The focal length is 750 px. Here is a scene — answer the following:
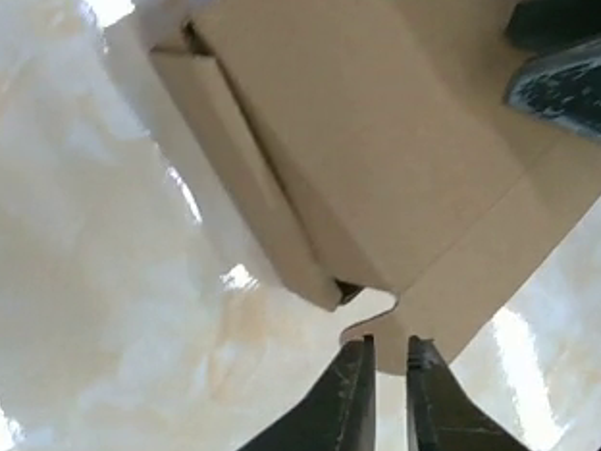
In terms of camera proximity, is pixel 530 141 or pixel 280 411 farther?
pixel 280 411

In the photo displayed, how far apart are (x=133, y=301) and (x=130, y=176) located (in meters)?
0.03

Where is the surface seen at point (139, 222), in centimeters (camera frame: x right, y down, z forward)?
(-4.2, -0.1, 20.6)

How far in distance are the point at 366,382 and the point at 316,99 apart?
0.09 metres

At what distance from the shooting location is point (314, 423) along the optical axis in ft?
0.32

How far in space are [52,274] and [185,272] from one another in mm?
36

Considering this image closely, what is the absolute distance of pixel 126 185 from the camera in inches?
7.97

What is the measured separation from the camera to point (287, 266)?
8.58 inches

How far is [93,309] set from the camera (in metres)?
0.20

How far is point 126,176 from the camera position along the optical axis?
0.663ft

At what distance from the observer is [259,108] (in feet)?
0.59

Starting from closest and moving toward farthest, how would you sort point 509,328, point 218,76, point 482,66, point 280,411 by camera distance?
point 218,76 → point 482,66 → point 280,411 → point 509,328

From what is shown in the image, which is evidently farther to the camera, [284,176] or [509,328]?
[509,328]

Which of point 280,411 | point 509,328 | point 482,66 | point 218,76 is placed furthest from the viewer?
point 509,328

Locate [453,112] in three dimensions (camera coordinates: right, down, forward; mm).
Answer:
(41, -30, 202)

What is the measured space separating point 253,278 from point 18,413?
7.3 centimetres

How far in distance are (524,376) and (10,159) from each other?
21.9 cm

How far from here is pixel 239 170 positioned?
19.7 cm

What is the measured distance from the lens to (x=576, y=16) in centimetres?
20.1

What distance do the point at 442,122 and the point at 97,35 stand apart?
0.09 meters

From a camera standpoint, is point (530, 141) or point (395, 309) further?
point (530, 141)

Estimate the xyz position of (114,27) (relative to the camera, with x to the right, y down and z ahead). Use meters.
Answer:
(-0.046, -0.049, 0.194)

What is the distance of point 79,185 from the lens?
196 mm
